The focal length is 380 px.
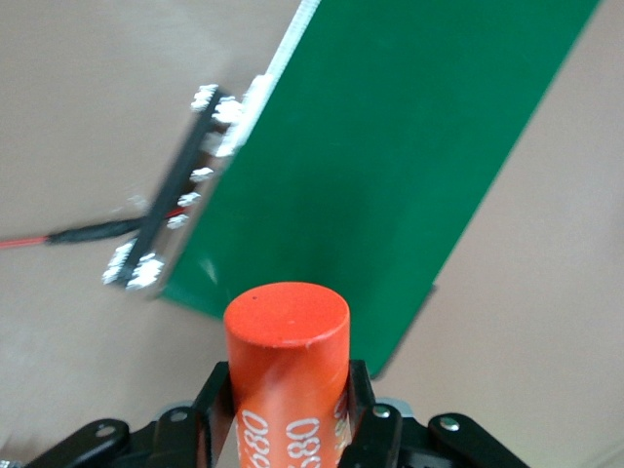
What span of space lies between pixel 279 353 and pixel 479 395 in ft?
1.113

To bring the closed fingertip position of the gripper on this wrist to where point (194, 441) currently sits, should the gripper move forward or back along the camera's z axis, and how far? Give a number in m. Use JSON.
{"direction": "back", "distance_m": 0.066}

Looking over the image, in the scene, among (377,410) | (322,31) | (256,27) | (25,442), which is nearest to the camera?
(377,410)

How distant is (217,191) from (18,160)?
138mm

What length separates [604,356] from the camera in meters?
0.413

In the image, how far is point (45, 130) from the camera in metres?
0.231

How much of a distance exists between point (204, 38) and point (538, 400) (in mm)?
465

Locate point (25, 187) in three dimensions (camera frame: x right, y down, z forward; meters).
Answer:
(-0.182, -0.032, 0.236)

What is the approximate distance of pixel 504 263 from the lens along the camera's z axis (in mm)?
347

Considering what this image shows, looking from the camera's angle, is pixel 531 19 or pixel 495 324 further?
pixel 495 324

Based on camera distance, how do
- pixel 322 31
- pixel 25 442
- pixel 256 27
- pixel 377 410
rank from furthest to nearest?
pixel 25 442 > pixel 256 27 > pixel 322 31 > pixel 377 410

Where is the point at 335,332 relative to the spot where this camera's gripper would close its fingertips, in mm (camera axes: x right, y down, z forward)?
(17, -31, -39)

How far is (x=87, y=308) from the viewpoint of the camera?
0.865 ft

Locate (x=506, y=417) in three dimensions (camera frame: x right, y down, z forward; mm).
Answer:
(203, 191, 398)

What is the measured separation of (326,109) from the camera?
0.200 m

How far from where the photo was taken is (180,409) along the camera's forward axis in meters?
0.118

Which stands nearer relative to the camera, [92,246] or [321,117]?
[321,117]

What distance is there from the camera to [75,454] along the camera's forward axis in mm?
96

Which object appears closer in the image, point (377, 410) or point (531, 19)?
point (377, 410)

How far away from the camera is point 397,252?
0.234 m

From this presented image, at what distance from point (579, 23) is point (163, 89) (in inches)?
10.10

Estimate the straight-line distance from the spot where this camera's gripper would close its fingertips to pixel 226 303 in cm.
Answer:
7.1

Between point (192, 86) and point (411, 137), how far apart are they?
0.144m

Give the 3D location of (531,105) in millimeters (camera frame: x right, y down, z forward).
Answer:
(132, -81, 228)

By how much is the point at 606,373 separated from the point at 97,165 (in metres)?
0.540

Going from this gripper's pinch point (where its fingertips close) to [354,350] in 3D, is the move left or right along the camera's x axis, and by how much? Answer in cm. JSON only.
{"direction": "right", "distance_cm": 3.6}

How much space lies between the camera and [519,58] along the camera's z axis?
8.62 inches
